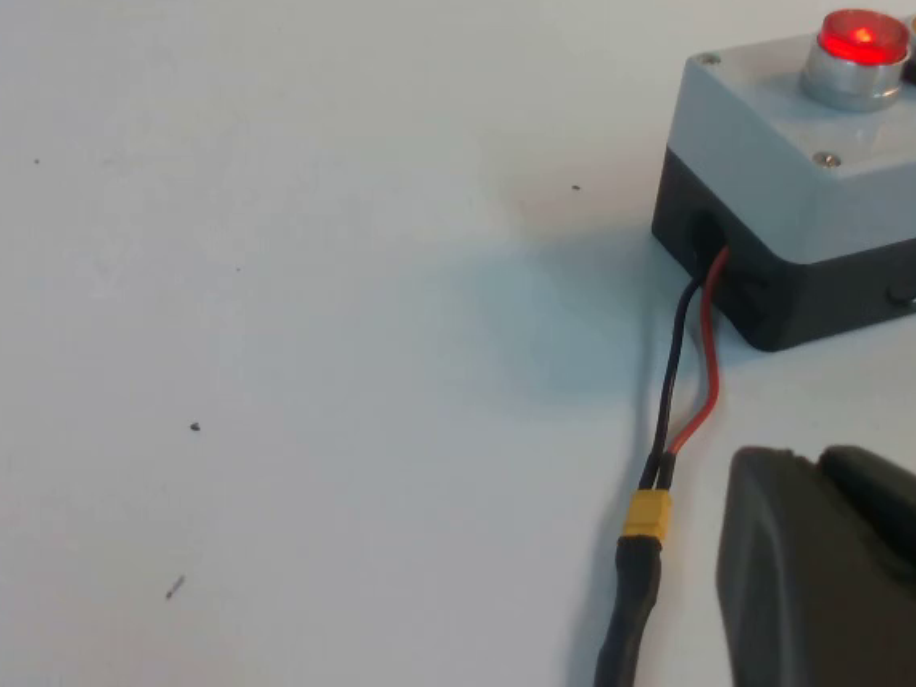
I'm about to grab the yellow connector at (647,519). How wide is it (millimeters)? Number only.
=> 11
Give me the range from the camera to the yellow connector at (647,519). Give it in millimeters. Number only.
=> 248
